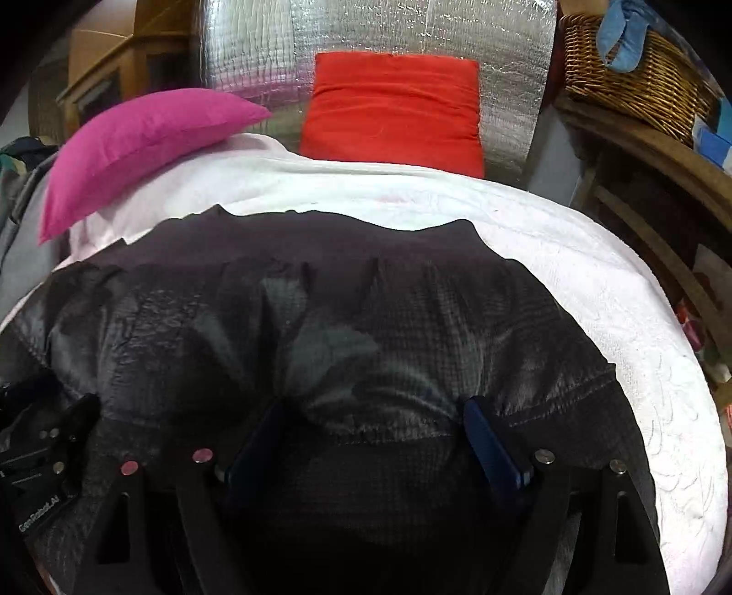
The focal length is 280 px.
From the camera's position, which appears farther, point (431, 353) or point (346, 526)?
point (431, 353)

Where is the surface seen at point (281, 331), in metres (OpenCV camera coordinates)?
(-0.039, 0.004, 0.118)

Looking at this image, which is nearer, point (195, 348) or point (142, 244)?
point (195, 348)

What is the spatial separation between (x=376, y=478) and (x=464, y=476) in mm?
32

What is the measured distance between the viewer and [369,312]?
121 millimetres

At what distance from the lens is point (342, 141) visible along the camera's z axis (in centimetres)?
47.5

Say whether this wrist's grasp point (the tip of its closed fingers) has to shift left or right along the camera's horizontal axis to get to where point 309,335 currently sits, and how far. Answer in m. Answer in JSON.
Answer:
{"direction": "left", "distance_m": 0.026}

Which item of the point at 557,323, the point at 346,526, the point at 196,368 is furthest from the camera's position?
the point at 557,323

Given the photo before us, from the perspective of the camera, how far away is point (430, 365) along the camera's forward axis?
0.108 meters

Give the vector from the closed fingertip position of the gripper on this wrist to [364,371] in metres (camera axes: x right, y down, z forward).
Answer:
(-0.003, -0.018, -0.023)

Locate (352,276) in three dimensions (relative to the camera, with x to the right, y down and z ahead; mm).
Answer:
(-9, -23, 138)

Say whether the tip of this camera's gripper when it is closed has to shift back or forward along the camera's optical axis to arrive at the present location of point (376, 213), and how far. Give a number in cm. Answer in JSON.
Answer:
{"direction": "forward", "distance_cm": 16.7}

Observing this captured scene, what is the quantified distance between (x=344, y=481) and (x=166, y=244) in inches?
8.35

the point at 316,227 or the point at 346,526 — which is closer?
the point at 346,526

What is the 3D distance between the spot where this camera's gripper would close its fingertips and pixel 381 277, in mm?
59

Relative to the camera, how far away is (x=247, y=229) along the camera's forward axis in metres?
0.193

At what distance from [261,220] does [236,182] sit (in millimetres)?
206

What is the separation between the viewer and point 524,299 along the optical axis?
13.9cm

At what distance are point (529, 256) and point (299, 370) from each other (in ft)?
0.857

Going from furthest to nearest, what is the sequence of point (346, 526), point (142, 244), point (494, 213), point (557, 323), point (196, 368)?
point (494, 213) > point (142, 244) > point (557, 323) > point (196, 368) > point (346, 526)

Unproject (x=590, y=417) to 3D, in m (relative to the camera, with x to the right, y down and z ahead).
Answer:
(0.098, 0.042, 0.092)

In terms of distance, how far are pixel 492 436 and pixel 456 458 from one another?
0.021m

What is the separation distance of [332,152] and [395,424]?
53.4 centimetres

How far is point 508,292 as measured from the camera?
0.142 metres

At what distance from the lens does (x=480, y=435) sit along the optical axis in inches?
3.49

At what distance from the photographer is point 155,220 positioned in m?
0.311

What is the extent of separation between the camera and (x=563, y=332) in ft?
0.407
